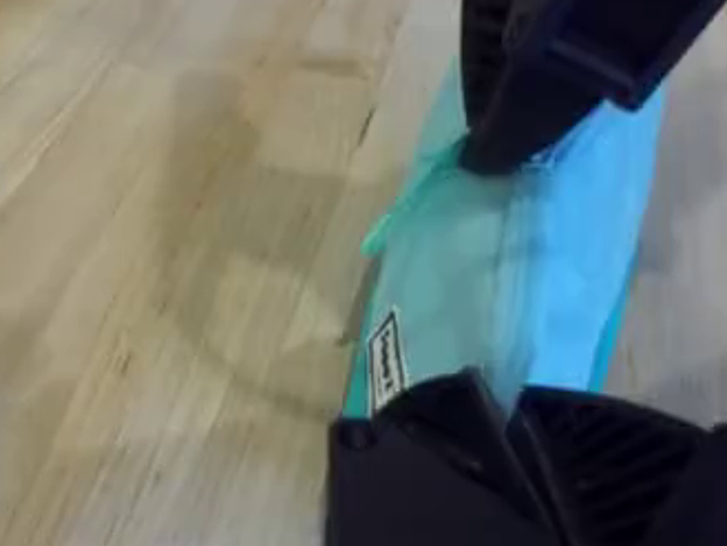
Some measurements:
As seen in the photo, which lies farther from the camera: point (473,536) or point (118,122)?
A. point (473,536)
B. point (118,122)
B.
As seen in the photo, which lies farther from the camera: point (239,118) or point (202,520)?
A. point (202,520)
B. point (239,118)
B.
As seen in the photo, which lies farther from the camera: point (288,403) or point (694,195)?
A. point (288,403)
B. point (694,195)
B.
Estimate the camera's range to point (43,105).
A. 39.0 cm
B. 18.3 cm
A.
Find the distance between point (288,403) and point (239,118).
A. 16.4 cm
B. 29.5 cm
A.
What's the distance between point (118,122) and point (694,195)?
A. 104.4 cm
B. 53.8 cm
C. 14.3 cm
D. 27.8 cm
D.
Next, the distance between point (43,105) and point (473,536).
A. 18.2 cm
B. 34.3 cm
B.
